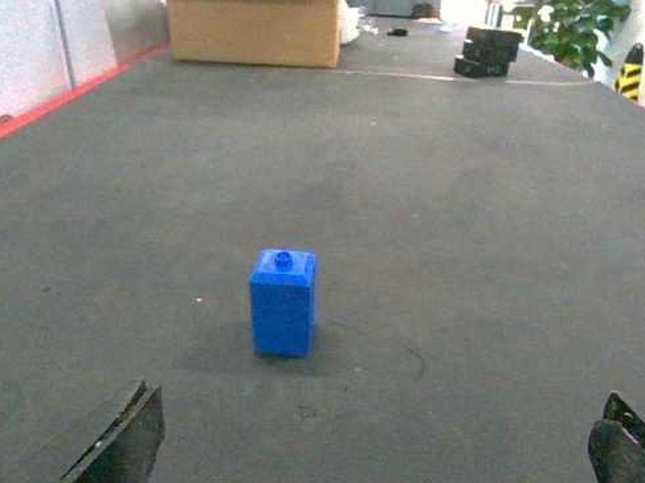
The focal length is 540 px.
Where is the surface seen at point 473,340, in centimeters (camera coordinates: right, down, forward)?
(12.7, 8.4, 44.4)

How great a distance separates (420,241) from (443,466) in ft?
1.02

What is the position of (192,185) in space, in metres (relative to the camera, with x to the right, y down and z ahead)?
(-0.175, -0.075, 0.733)

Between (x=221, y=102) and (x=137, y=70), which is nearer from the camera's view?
(x=221, y=102)

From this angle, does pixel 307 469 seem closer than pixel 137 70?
Yes

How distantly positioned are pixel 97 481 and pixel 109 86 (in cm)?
129.4

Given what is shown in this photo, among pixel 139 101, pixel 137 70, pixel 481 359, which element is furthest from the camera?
pixel 137 70

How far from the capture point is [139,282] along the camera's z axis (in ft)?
1.69

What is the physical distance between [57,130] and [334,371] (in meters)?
0.76

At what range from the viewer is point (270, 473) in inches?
12.80

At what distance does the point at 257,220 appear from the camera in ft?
2.11

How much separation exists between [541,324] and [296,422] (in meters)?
0.24

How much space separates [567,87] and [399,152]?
778mm

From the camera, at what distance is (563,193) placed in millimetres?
755

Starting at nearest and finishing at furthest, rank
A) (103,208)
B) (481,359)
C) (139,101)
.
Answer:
(481,359) → (103,208) → (139,101)

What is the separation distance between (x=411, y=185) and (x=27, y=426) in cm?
55.5

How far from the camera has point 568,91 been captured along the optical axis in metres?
1.35

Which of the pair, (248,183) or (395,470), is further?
(248,183)

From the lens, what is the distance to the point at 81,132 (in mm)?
925

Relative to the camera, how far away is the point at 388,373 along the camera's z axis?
405mm

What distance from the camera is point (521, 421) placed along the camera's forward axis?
1.199 feet

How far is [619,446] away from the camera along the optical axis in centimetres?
8.9

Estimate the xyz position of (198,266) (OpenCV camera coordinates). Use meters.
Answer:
(-0.125, 0.026, 0.542)
